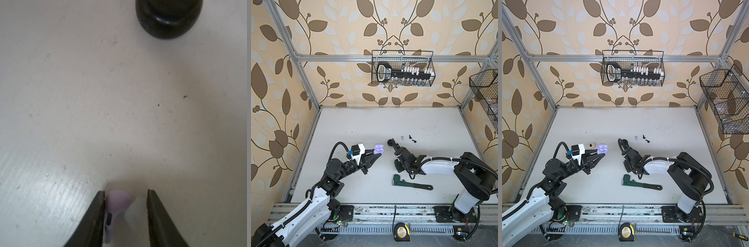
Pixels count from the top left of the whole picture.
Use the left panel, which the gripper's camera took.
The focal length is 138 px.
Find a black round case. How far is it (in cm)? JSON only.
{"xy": [168, 19], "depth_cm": 9.7}
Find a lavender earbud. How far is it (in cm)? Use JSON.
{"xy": [117, 201], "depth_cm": 9.6}
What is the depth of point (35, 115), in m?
0.103
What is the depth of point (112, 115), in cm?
10.4
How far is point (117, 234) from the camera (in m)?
0.096
